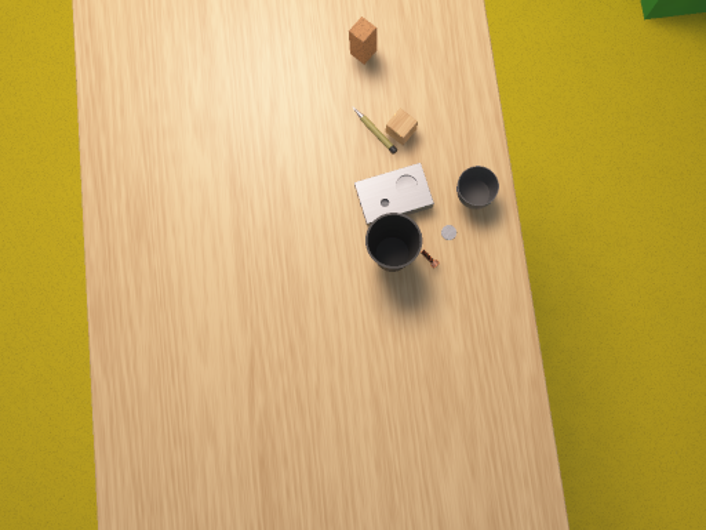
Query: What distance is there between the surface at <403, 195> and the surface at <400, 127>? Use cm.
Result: 9.8
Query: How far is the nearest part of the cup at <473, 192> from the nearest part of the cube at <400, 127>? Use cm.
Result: 9.9
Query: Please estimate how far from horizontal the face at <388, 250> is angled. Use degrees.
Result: 0
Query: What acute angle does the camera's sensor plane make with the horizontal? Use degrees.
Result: 10
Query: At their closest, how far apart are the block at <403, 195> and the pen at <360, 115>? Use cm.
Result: 2.9
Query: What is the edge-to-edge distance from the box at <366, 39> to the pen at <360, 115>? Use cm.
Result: 7.1
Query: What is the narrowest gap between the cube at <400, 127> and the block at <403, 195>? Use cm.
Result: 3.9
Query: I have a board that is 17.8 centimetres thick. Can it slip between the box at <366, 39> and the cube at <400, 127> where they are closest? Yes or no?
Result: no
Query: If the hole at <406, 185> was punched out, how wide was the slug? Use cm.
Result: 3.2
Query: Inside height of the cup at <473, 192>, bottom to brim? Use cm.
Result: 4.0
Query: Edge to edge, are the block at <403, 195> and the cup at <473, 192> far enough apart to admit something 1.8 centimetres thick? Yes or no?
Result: yes
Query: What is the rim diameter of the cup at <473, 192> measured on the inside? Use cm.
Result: 5.5
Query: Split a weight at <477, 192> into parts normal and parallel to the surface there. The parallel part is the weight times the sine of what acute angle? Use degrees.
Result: 0
